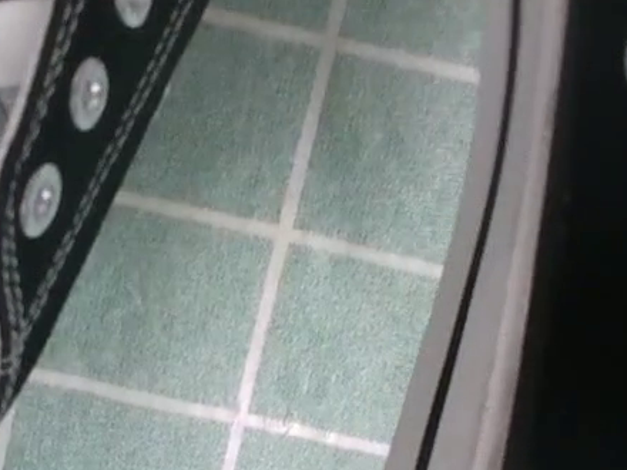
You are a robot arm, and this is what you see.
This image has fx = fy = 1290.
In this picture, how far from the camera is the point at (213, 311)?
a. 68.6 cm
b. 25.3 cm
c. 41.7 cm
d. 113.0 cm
b
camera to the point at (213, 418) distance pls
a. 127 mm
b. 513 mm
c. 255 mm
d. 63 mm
c
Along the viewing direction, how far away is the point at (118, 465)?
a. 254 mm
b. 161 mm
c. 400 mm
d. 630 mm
a
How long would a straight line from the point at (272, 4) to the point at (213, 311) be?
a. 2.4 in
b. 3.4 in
a
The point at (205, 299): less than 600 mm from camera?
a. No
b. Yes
b
